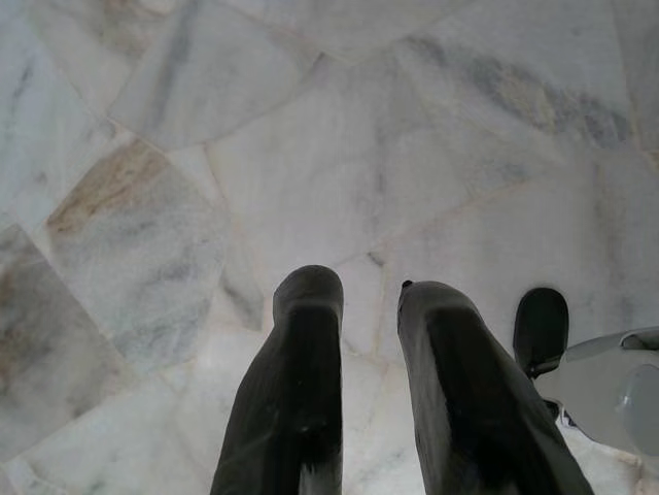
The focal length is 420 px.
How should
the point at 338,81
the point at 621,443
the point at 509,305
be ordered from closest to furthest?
the point at 621,443 < the point at 509,305 < the point at 338,81

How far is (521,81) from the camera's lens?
67.1 cm

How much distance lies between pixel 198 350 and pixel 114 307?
7.44 inches

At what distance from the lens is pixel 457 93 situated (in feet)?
2.257

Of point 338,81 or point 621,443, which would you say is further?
point 338,81

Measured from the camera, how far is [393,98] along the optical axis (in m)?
0.708

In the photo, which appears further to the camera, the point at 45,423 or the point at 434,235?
the point at 45,423

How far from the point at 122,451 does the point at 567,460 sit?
86.1 cm

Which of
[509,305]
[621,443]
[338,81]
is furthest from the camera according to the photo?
[338,81]

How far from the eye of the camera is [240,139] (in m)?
0.758

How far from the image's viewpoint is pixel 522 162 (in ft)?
2.143

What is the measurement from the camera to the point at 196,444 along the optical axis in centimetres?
71.0

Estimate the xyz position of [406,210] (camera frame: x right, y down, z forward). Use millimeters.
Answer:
(117, -58, 680)

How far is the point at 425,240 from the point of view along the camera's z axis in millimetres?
667

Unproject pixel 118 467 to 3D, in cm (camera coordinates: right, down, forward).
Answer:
(-38.1, 39.2, 73.9)

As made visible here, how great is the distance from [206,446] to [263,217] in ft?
1.312

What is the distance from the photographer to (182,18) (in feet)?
2.711

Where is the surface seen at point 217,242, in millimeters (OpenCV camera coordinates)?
(-205, -6, 741)

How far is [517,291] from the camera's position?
24.89 inches

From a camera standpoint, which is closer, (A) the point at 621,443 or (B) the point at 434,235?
(A) the point at 621,443

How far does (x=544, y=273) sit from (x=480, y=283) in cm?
9.4

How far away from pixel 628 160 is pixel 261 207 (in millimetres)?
581

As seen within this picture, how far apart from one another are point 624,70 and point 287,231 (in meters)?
0.585
